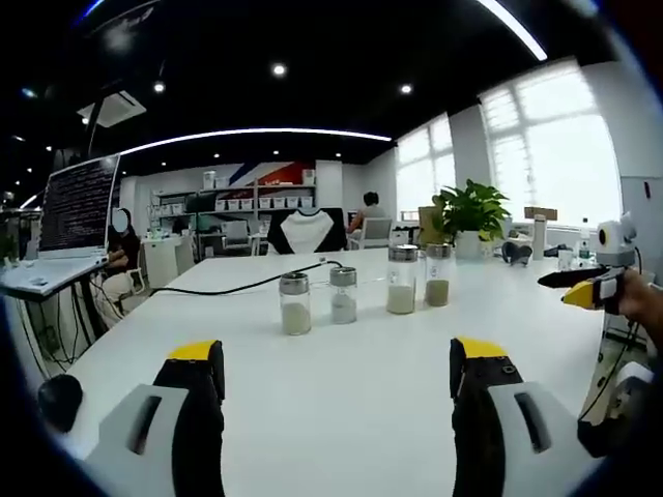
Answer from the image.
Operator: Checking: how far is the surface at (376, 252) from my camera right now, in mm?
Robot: 1171
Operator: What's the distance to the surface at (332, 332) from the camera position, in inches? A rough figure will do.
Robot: 13
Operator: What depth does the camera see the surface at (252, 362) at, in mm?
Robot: 228
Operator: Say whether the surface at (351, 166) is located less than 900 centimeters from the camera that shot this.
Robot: Yes
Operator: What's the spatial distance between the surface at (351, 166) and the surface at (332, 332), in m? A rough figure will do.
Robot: 5.62
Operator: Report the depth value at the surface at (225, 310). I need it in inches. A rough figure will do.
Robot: 15
